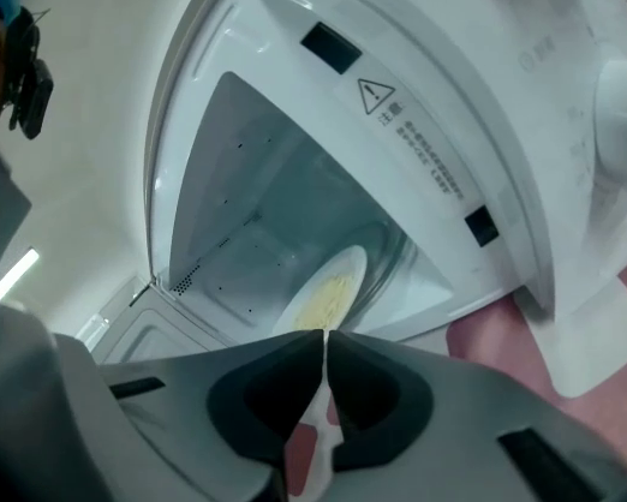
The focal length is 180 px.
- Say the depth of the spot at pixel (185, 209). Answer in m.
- 0.124 m.
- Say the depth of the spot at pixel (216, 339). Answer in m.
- 0.237 m.
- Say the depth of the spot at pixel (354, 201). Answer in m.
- 0.322 m.
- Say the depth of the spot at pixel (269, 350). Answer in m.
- 0.075 m.
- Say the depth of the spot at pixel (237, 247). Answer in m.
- 0.342 m.
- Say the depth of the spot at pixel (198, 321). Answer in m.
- 0.232 m.
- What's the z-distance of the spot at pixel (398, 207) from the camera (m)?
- 0.067 m, roughly.
